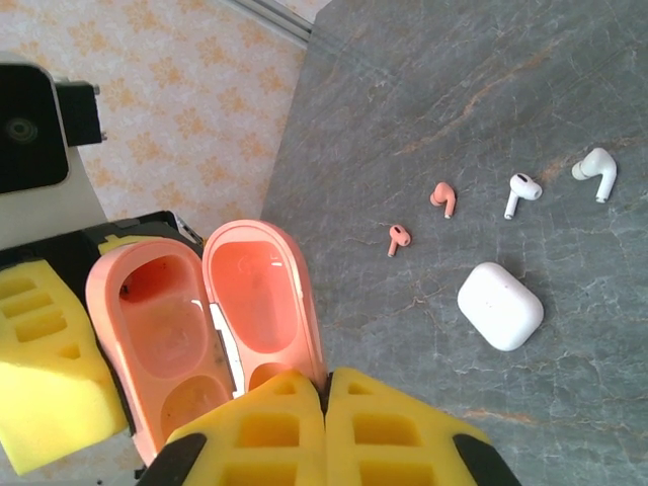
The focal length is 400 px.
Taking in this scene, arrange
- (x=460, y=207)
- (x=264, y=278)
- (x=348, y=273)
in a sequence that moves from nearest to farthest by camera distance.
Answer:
(x=264, y=278) < (x=460, y=207) < (x=348, y=273)

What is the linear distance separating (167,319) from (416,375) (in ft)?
0.914

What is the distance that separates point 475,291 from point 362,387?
226 mm

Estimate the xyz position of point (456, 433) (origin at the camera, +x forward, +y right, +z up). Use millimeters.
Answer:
(62, 20, -31)

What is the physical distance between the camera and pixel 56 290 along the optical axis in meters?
0.109

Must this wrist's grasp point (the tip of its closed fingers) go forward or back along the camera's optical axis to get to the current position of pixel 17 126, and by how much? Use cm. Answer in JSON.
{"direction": "forward", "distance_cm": 3.5}

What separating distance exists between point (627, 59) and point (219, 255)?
11.69 inches

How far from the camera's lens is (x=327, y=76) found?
2.099 ft

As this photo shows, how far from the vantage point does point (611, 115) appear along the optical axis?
25.2 centimetres

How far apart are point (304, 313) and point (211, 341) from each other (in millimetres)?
34

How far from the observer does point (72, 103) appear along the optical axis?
0.142 metres

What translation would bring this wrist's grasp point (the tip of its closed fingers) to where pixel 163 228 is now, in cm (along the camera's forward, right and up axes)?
(6.2, -6.5, 4.0)

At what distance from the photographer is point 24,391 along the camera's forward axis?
86mm

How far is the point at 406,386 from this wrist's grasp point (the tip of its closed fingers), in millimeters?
273

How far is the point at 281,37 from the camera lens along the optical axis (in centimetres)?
80.5

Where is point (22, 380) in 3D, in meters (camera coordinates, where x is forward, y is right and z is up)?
(0.085, -0.066, -0.030)

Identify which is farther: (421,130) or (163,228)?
(421,130)

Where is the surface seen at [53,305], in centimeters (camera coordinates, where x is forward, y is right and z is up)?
(10.3, -7.2, -1.7)

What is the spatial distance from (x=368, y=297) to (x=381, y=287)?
0.022 meters

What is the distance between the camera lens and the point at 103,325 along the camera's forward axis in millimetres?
89

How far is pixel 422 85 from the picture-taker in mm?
423

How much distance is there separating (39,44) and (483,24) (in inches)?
25.73

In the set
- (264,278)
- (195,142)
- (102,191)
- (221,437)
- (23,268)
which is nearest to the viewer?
(221,437)

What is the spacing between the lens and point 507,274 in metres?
0.271

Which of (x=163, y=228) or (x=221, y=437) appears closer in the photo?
(x=221, y=437)

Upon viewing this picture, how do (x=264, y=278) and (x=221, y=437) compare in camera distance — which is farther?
(x=264, y=278)

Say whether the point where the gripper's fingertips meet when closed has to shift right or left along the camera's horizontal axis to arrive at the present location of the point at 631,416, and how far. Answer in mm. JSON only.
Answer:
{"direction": "right", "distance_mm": 159}
